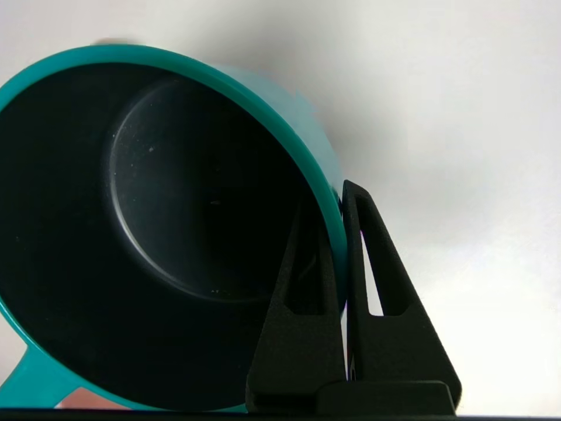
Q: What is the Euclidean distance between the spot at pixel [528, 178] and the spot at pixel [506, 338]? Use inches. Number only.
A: 4.8
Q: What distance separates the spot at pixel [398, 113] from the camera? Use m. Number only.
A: 0.299
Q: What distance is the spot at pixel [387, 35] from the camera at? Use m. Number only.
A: 0.303
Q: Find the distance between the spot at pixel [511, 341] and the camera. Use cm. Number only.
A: 27.2
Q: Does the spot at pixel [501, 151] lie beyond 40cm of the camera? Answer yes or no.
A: no
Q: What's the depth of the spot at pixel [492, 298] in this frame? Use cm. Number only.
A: 27.6
